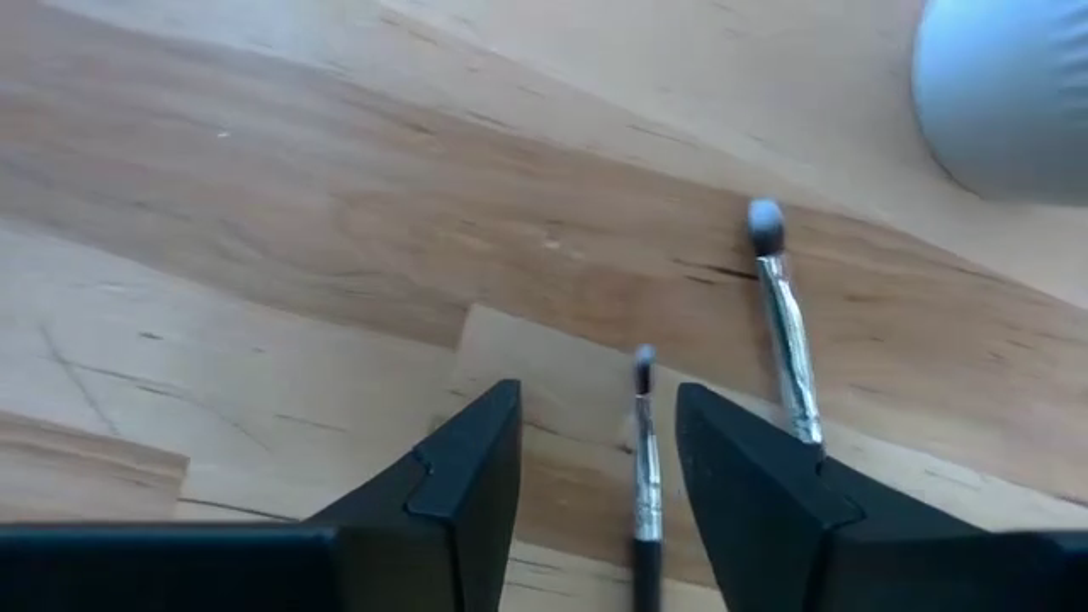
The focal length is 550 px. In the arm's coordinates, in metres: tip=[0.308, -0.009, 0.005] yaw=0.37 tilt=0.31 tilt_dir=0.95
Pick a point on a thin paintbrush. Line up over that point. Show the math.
Thin paintbrush: pixel (643, 446)
Spot straight below the gripper: (593, 402)
Gap right in the picture ≈ 0.011 m
Gap up in the picture ≈ -0.011 m
Picture right, in the arm's axes = (cos(yaw), sin(yaw)) = (cos(0.37), sin(0.37)) = (0.932, 0.362)
Picture up, in the arm's axes = (-sin(yaw), cos(yaw)) = (-0.362, 0.932)
Move = gap right · picture right + gap up · picture up = 0.011 · (0.932, 0.362) + (-0.011) · (-0.362, 0.932) = (0.014, -0.006) m
New position = tip + move = (0.308, -0.009) + (0.014, -0.006) = (0.322, -0.015) m
Distance to move = √(0.014² + (-0.006)²) = 0.015 m
Lined up before moving (within 0.02 m)? 0.015 < 0.02, so yes
